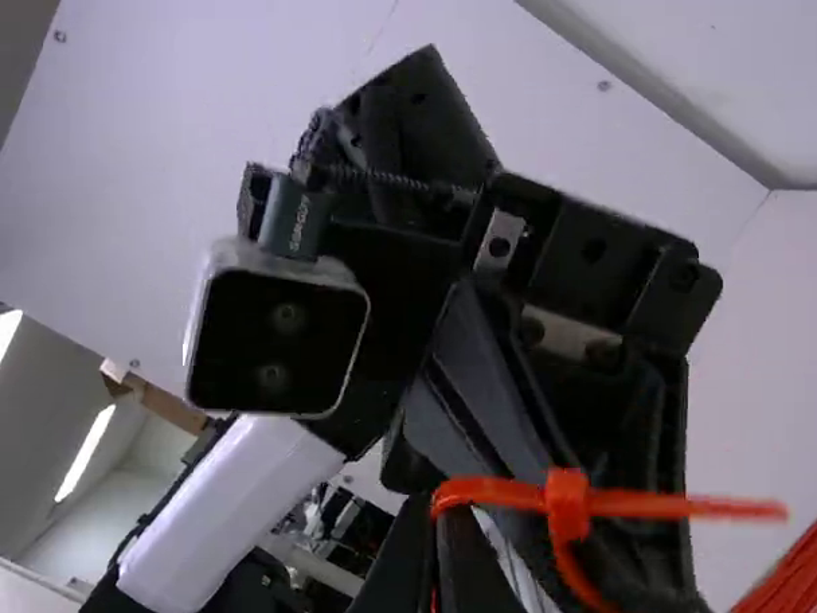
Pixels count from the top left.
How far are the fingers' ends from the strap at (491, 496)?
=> 1.2 centimetres.
